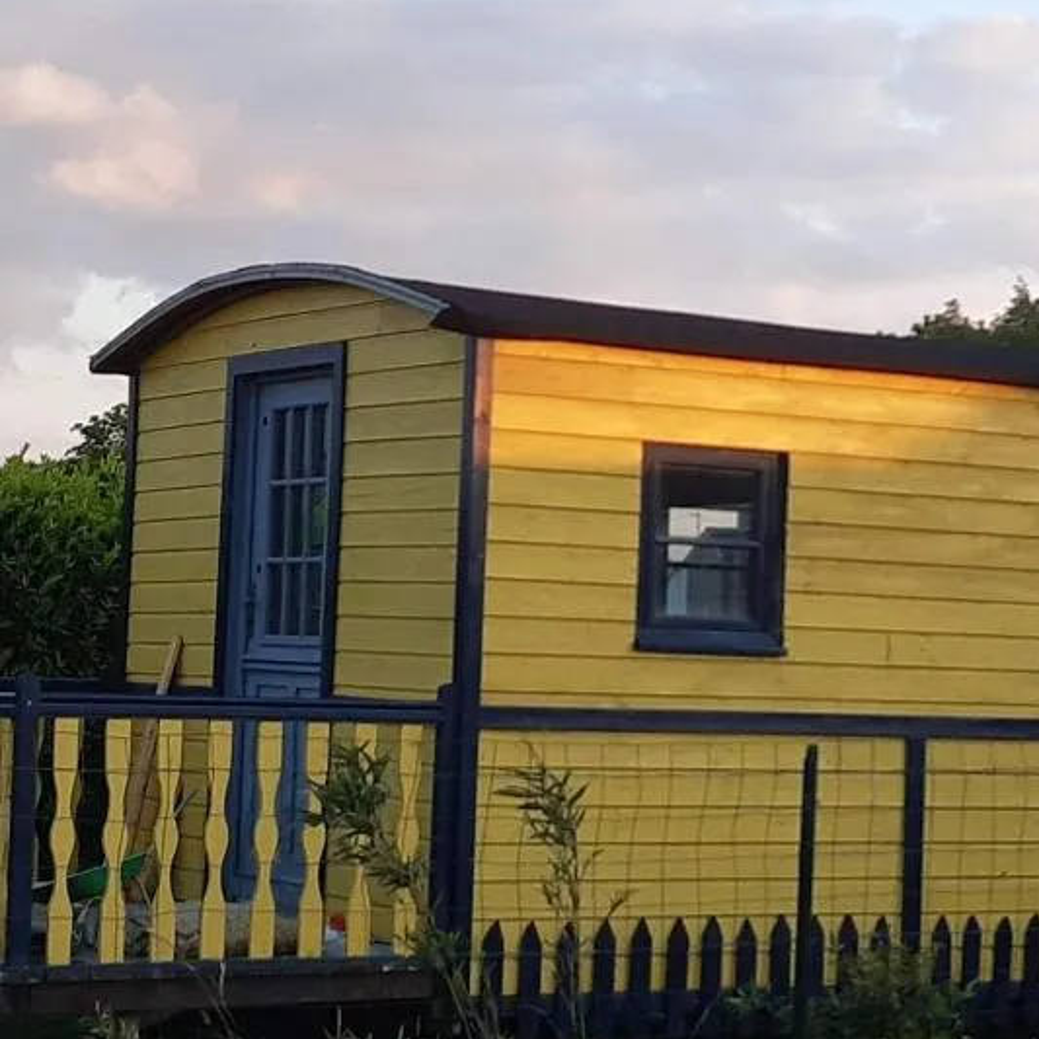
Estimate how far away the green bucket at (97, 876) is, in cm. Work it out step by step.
Endpoints: (68, 885), (146, 862)
True size: about 29.8 cm
Apparent size = sqrt((146 - 68)^2 + (885 - 862)^2) = 81 px
Focal length: about 2460 px
Distance = focal length * true size / apparent size = 2460 * 29.8 / 81 = 905.0 cm
